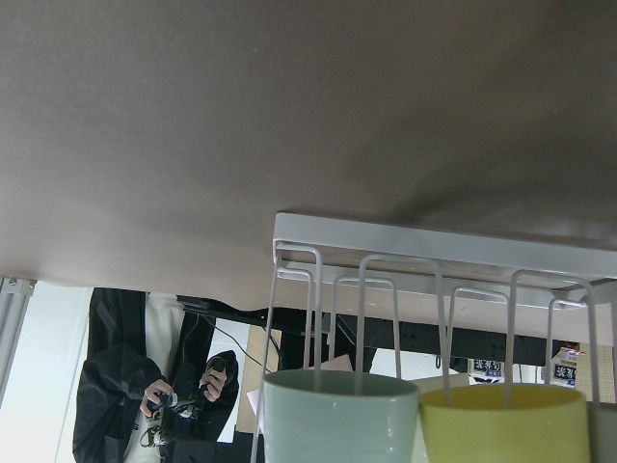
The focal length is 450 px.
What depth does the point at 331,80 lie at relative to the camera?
0.114 meters

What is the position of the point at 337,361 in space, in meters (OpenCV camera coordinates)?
(0.019, 0.085, 0.301)

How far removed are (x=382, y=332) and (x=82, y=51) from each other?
680mm

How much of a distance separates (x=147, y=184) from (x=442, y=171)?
0.132m

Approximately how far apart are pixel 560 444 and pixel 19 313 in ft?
2.250

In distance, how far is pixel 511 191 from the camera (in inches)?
6.69

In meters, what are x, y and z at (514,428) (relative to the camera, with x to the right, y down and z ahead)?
(0.082, 0.078, 0.179)

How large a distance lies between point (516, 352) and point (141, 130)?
76.6 centimetres

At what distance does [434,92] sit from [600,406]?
0.592 ft

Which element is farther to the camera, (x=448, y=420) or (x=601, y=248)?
(x=601, y=248)

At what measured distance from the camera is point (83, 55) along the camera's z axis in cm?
11.5

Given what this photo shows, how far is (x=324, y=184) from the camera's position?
0.184m

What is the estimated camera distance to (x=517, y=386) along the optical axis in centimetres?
24.1

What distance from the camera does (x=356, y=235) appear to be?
22.3 centimetres

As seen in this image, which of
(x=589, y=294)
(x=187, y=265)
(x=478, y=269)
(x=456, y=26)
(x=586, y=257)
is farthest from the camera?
(x=187, y=265)

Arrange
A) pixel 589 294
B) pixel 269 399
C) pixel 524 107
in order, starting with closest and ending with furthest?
pixel 524 107, pixel 269 399, pixel 589 294

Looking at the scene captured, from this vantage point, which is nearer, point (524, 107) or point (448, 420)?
point (524, 107)

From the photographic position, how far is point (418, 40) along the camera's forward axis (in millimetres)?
96

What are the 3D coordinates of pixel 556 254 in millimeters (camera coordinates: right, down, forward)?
(125, 10, 226)

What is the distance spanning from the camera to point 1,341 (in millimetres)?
616

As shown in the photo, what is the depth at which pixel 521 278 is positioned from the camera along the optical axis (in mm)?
324

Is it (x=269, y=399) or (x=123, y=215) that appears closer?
(x=269, y=399)
